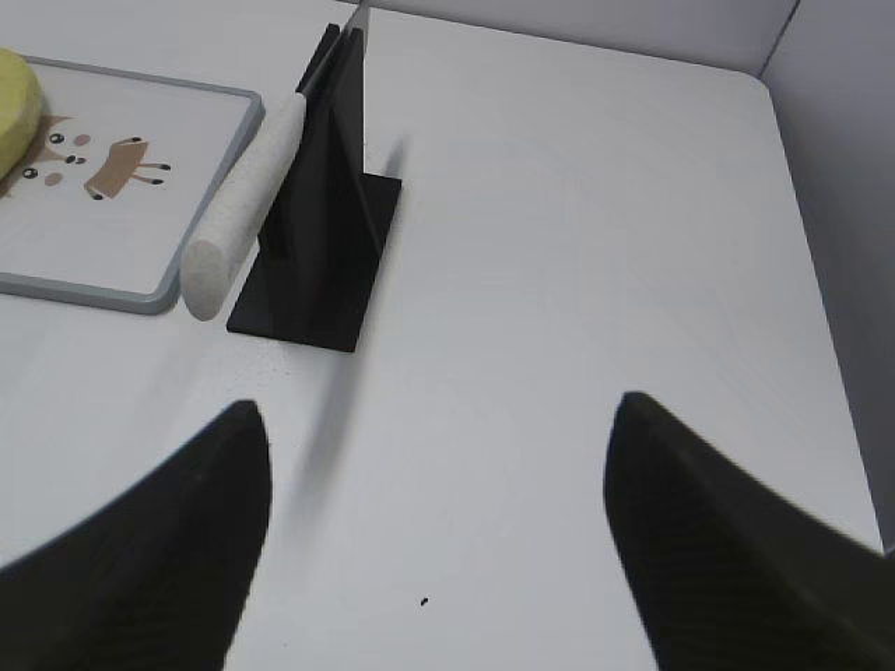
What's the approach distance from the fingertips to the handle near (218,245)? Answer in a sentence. The axial distance from the jaws to the handle near (218,245) is 14.9 cm.
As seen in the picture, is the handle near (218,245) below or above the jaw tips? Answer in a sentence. The handle near (218,245) appears above the jaw tips in the picture.
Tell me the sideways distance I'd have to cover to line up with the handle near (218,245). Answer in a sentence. To line the gripper up with the handle near (218,245), it needs to move 8.2 cm left.
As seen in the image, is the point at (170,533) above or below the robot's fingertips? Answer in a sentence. In the image, the point at (170,533) is below the robot's fingertips.
